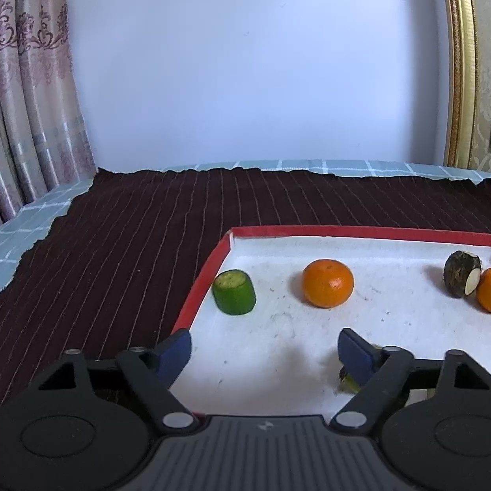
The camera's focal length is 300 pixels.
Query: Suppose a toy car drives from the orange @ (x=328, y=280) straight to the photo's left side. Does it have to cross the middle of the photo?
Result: yes
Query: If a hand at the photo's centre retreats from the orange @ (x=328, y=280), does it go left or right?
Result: left
